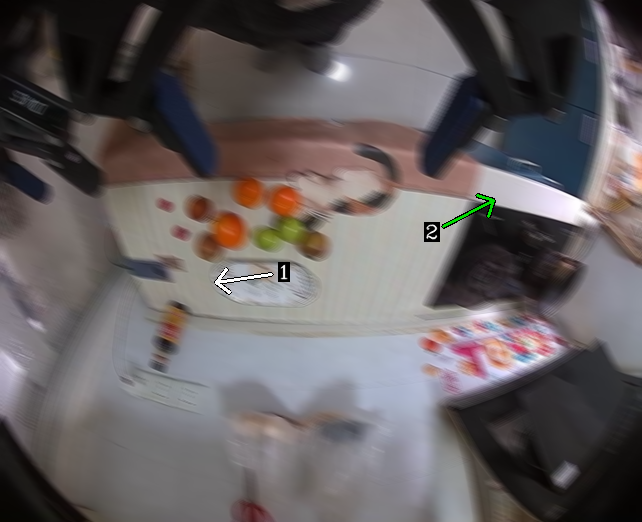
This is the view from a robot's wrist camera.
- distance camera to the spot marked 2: 53.4 cm
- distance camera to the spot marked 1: 63.0 cm
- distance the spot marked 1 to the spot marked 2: 79.0 cm
